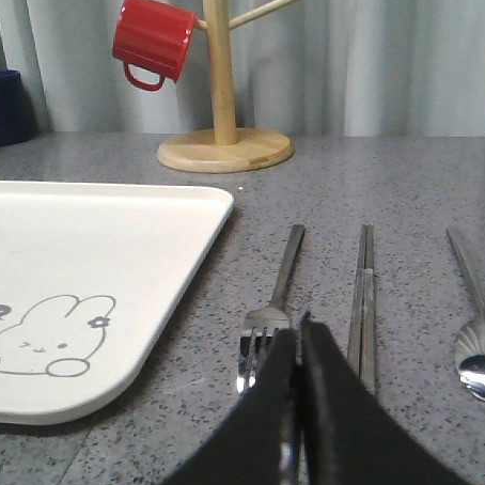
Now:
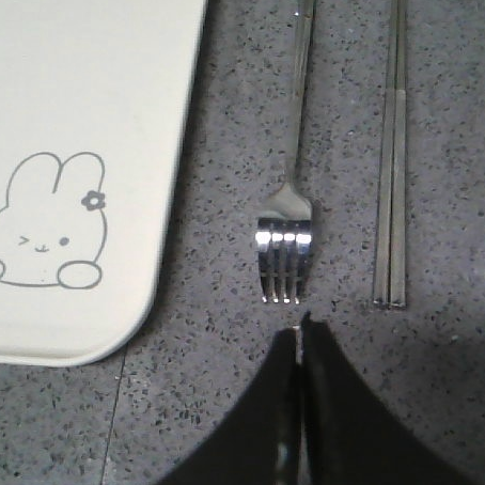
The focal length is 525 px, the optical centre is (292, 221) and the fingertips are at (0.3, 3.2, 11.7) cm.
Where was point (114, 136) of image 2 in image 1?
[130, 287]
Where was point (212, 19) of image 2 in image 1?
[224, 235]
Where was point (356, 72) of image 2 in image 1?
[334, 263]
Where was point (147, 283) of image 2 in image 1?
[128, 366]
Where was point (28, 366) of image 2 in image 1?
out of view
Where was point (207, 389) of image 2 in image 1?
[169, 459]
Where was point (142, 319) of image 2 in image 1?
[116, 392]
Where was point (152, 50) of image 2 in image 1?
[174, 247]
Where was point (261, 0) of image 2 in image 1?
[263, 229]
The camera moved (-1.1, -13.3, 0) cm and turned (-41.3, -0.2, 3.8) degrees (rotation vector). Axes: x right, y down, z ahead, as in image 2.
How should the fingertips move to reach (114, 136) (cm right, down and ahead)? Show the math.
Match in image 1: (130, 287)
Lens distortion: small
Without the rotation = (130, 287) rotated by (41.3, 0.2, -3.8) degrees = (93, -120)
Parallax in y = -120 − 136 = -256 px
Pixels from centre = -120 − 221 = -341 px
Depth = (focal length × move down − pixels from centre × move ahead) / parallax = (525 × (-13.3) − (-341) × 0) / (-256) = (-6982.5 − 0) / (-256) = -6982.5 / (-256) = 27.3 cm
Right of the camera = (x − centre x) × depth / focal length = (114 − 292) × 27.3 / 525 = -9.3 cm
Down from the camera = (y − centre y) × depth / focal length = (136 − 221) × 27.3 / 525 = -4.4 cm
From the fingertips = (right, down, depth) − fingertips = (-9.3, -4.4, 27.3) − (0.3, 3.2, 11.7) = (-9.6, -7.6, 15.6) cm
Between the fingers? no
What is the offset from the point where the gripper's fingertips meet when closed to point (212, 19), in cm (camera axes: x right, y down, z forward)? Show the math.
Match in image 1: (224, 235)
Lens distortion: small
Without the rotation = (224, 235) rotated by (41.3, 0.2, -3.8) degrees = (192, -209)
Parallax in y = -209 − 19 = -228 px
Pixels from centre = -209 − 221 = -430 px
Depth = (focal length × move down − pixels from centre × move ahead) / parallax = (525 × (-13.3) − (-430) × 0) / (-228) = (-6982.5 − 0) / (-228) = -6982.5 / (-228) = 30.6 cm
Right of the camera = (x − centre x) × depth / focal length = (212 − 292) × 30.6 / 525 = -4.7 cm
Down from the camera = (y − centre y) × depth / focal length = (19 − 221) × 30.6 / 525 = -11.8 cm
From the fingertips = (right, down, depth) − fingertips = (-4.7, -11.8, 30.6) − (0.3, 3.2, 11.7) = (-5.0, -15.0, 18.9) cm
Between the fingers? no
